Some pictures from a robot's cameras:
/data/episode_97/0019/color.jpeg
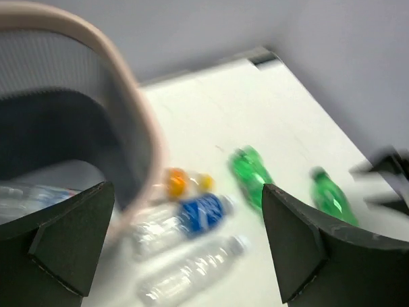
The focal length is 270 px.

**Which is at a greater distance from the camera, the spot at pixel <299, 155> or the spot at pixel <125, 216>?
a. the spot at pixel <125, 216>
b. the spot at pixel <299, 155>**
b.

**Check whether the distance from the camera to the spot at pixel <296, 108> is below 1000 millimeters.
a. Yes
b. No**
a.

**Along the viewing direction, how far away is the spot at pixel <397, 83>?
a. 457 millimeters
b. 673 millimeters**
b.

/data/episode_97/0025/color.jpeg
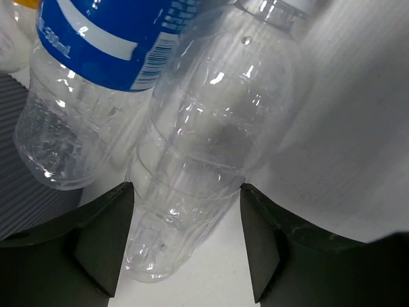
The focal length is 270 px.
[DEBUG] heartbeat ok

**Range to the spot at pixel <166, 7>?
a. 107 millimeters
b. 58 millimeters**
a.

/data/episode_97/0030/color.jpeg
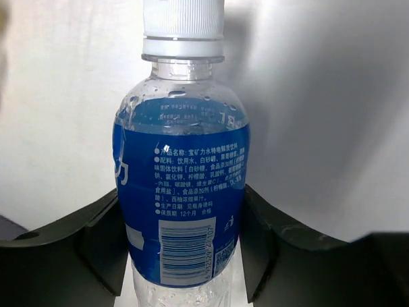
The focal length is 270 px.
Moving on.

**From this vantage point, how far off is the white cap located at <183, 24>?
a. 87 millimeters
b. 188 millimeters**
a.

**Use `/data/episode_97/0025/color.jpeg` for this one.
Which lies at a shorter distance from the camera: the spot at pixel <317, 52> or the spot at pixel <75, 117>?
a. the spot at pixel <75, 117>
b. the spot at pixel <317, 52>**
b.

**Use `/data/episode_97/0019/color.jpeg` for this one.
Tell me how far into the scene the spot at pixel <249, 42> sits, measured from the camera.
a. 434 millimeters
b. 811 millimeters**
b.

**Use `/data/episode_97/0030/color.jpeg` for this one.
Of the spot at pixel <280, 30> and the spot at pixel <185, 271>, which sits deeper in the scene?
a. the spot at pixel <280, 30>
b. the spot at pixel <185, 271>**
a.

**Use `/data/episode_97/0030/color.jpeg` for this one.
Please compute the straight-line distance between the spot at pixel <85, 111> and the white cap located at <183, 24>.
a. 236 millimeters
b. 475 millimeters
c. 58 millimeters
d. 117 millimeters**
d.

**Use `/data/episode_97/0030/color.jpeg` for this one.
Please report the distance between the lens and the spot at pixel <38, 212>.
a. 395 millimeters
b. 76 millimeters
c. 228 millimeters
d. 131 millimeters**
c.

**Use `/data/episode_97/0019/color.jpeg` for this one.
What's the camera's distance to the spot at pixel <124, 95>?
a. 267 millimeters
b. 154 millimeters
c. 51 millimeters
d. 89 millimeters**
a.

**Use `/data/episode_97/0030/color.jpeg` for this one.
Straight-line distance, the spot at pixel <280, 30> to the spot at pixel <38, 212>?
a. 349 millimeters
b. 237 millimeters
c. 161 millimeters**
b.

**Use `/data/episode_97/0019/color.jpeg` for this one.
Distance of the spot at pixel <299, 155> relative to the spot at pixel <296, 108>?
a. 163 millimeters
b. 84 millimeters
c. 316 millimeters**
a.

